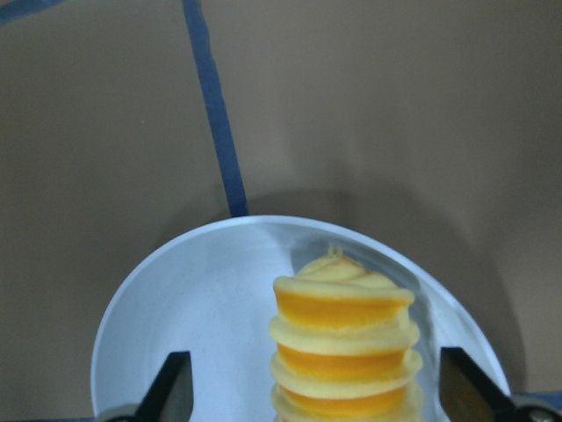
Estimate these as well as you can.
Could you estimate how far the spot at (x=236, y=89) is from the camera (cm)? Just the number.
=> 23.0
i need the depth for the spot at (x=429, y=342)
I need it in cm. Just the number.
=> 21.7
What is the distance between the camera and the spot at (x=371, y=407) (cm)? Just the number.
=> 17.5
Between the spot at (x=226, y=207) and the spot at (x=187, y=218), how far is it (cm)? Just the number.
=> 2.7
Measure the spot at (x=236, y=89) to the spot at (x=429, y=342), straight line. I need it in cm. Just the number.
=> 17.4
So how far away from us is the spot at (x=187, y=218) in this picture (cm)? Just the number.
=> 25.0
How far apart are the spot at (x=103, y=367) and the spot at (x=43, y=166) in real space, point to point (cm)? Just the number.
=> 13.6
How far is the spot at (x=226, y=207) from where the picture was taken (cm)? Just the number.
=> 24.3
